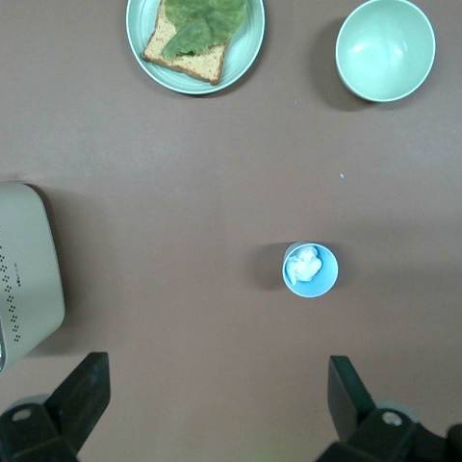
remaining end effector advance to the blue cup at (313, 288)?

About 0.383 m.

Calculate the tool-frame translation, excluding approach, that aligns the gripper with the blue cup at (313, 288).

0.114 m right; 0.050 m down.

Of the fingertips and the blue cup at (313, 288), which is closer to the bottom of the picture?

The fingertips.

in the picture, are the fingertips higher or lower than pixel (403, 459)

Higher.

